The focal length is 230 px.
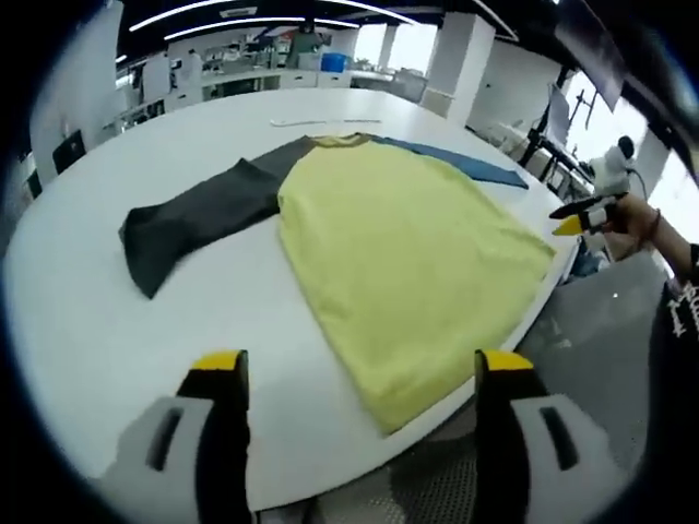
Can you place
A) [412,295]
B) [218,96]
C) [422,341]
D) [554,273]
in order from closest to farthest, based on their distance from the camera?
[422,341] → [412,295] → [554,273] → [218,96]

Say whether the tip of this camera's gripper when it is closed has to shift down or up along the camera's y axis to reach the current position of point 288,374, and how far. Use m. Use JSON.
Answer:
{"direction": "down", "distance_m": 0.034}

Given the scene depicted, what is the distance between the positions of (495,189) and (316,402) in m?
0.48

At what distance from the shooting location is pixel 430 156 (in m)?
0.44

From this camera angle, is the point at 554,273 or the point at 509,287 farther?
the point at 554,273

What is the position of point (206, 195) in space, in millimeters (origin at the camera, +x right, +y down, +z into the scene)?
(-199, -78, 246)

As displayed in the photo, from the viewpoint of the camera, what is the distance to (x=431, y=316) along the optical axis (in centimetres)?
19.1

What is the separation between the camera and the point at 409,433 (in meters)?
0.12

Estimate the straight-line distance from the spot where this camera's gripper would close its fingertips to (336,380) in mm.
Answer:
45

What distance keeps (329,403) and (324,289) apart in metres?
0.09

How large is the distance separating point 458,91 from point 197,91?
418.1 cm

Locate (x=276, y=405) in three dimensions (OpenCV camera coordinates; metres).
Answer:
(-0.056, 0.102, 0.126)

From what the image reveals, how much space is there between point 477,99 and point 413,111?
4942 mm

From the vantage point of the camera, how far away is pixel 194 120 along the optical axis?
0.48m

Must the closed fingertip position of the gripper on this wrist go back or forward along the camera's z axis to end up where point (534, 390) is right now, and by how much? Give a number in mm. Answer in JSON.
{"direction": "back", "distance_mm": 63}

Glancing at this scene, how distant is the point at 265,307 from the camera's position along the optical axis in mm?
174

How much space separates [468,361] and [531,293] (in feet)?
0.48

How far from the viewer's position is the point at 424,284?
213 mm

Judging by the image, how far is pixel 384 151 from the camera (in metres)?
0.40

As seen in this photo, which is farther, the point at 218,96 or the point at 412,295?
the point at 218,96

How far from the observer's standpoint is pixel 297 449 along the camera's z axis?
0.352 feet

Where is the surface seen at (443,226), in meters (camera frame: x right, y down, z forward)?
(0.108, -0.038, 0.278)

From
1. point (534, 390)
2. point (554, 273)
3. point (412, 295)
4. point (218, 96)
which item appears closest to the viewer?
point (534, 390)

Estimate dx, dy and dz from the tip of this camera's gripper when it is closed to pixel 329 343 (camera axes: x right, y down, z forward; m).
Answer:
(-0.020, 0.015, 0.040)

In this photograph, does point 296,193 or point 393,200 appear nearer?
point 296,193

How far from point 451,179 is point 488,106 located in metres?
5.32

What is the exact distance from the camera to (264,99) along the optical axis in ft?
2.14
